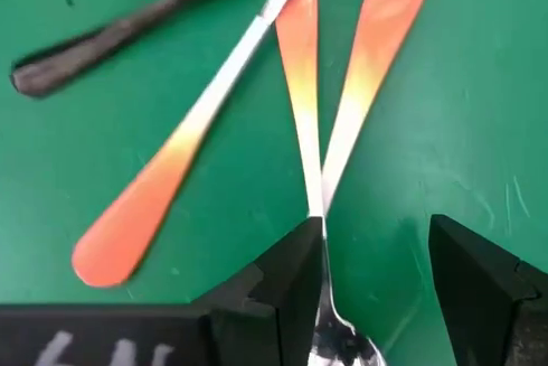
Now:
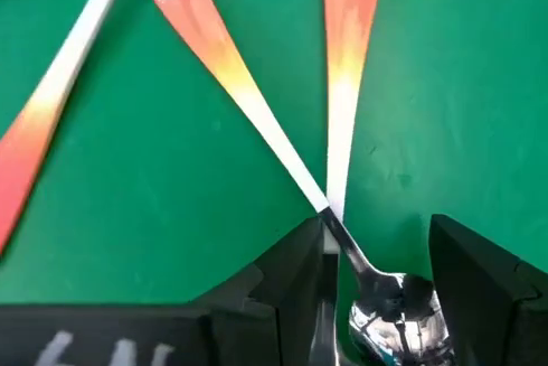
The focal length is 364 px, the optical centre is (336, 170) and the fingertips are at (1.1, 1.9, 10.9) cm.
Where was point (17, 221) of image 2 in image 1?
[153, 237]
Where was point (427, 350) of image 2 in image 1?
out of view
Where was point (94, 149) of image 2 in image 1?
[224, 177]
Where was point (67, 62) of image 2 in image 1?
[212, 99]
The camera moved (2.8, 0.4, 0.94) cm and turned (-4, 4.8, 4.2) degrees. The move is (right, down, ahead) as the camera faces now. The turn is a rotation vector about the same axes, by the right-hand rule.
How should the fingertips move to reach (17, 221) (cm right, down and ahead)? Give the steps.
Match in image 1: (153, 237)
Lens distortion: small
Corrected for the turn = (153, 237) rotated by (4, -4.8, -4.2) degrees = (120, 228)
Disparity in x = 120 - 17 = 103 px
Pixels from centre = 120 - 336 = -216 px
Depth = (focal length * move right - pixels from centre * move ahead) / disparity = (364 * 2.8 - (-216) * 0.94) / 103 = (1019.2 - (-203.04)) / 103 = 1222.24 / 103 = 11.9 cm
Right of the camera ~ -10.6 cm
Down from the camera ~ 1.7 cm
From the fingertips = (right, down, depth) - fingertips = (-10.6, 1.7, 11.9) - (1.1, 1.9, 10.9) = (-11.7, -0.2, 1.0) cm
Between the fingers? no
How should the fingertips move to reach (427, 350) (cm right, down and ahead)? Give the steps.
Match in image 1: out of view, so can't triangulate
Depth by eye ~ 11.3 cm
Right of the camera = (x - centre x) * depth / focal length = (427 - 336) * 11.3 / 364 = 2.8 cm
Down from the camera = (y - centre y) * depth / focal length = (350 - 170) * 11.3 / 364 = 5.6 cm
From the fingertips = (right, down, depth) - fingertips = (2.8, 5.6, 11.3) - (1.1, 1.9, 10.9) = (1.7, 3.7, 0.4) cm
Between the fingers? no
